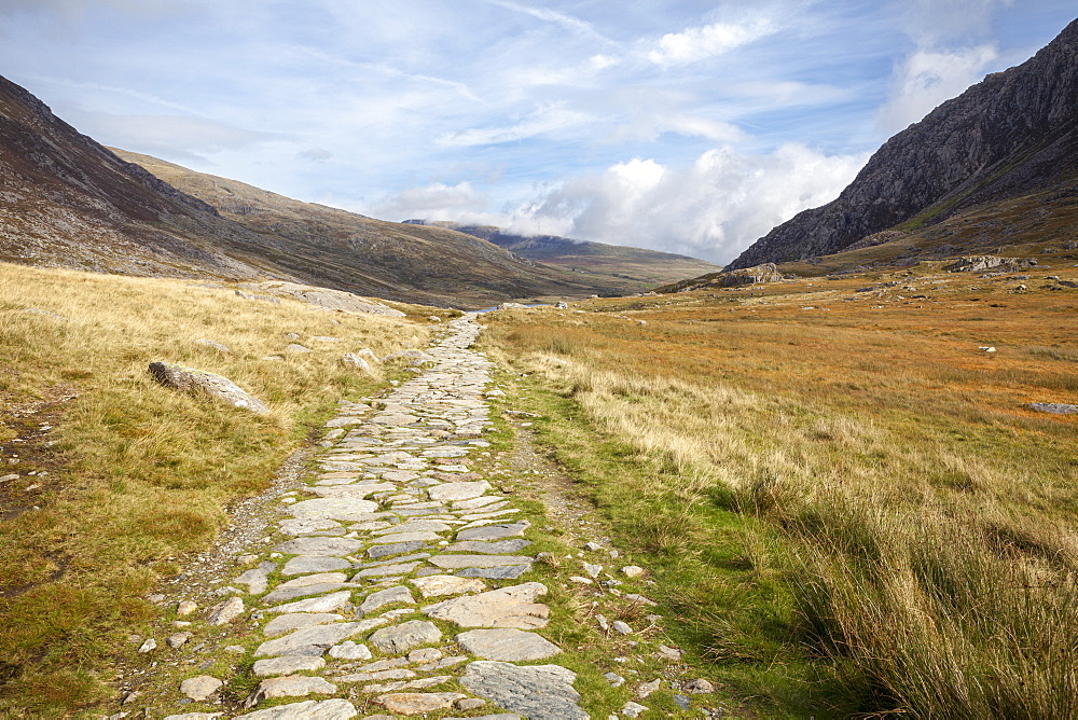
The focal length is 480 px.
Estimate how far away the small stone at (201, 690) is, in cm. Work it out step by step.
Edge pixels: (181, 693), (223, 681)
Real size ~ 29.2 cm
Size in the image = sqrt((223 - 181)**2 + (693 - 681)**2) = 44 px
Distance = focal length * real size / size in the image = 480 * 29.2 / 44 = 318.5 cm
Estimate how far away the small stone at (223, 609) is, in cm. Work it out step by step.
Edge pixels: (208, 622), (242, 600)
Real size ~ 35.5 cm
Size in the image = sqrt((242 - 208)**2 + (622 - 600)**2) = 40 px
Distance = focal length * real size / size in the image = 480 * 35.5 / 40 = 426.0 cm
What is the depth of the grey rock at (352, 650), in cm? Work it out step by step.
Edge pixels: (328, 651), (371, 653)
Real size ~ 33.0 cm
Size in the image = sqrt((371 - 328)**2 + (653 - 651)**2) = 43 px
Distance = focal length * real size / size in the image = 480 * 33.0 / 43 = 368.4 cm
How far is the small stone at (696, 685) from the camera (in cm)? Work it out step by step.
Edge pixels: (681, 687), (714, 687)
Real size ~ 24.2 cm
Size in the image = 714 - 681 = 33 px
Distance = focal length * real size / size in the image = 480 * 24.2 / 33 = 352.0 cm
